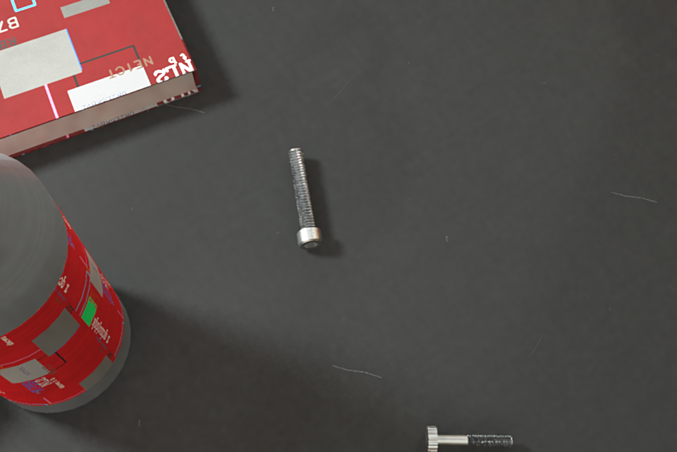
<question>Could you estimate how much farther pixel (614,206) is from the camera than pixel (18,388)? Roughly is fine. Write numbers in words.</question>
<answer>Nine centimetres</answer>
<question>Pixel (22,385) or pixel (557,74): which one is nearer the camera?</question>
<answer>Pixel (22,385)</answer>
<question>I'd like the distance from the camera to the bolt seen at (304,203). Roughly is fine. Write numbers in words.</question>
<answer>Forty-one centimetres</answer>
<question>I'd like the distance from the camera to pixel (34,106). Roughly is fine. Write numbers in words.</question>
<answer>Forty-two centimetres</answer>
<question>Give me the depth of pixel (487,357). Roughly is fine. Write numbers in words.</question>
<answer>Thirty-nine centimetres</answer>
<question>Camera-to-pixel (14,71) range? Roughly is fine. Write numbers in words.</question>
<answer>Forty-three centimetres</answer>
